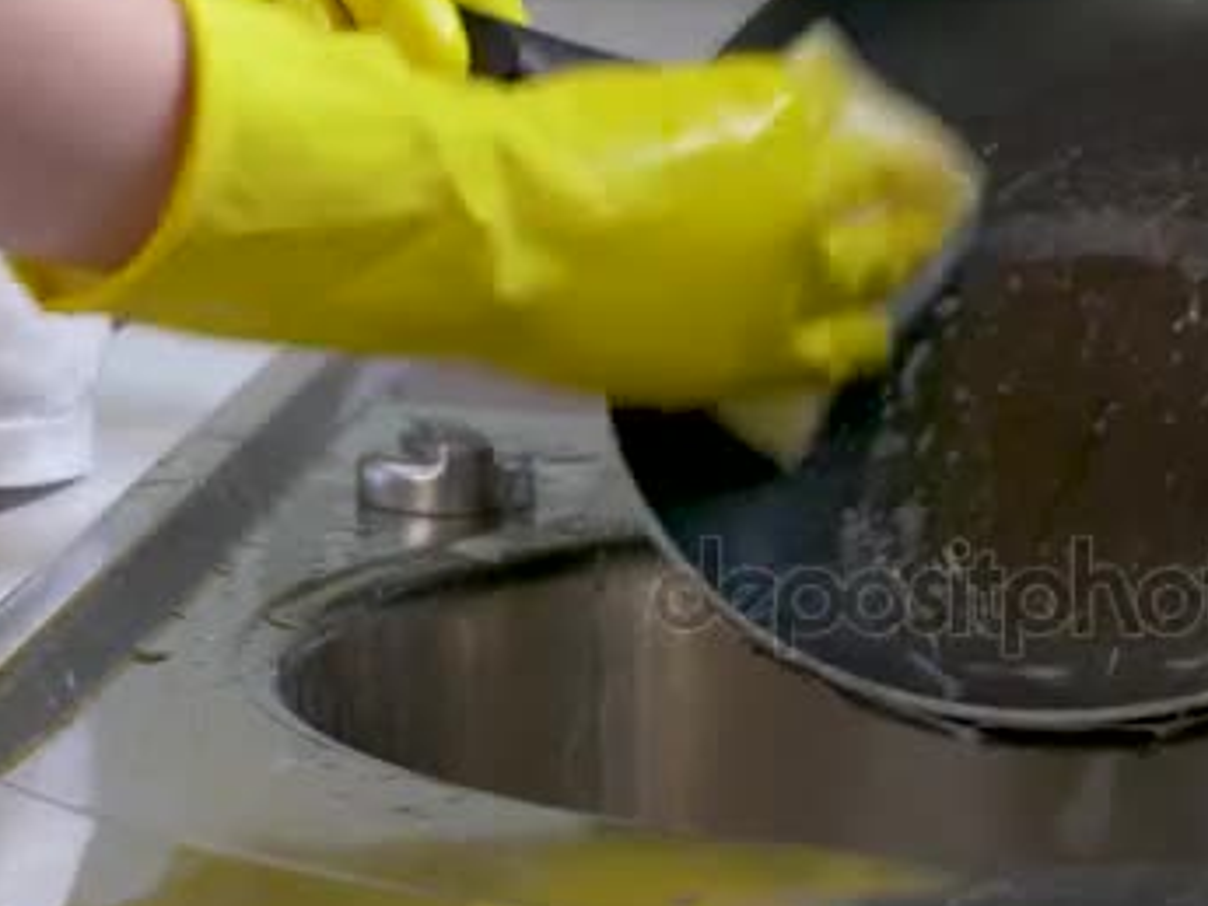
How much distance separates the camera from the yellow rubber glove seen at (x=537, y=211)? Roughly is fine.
1187 millimeters
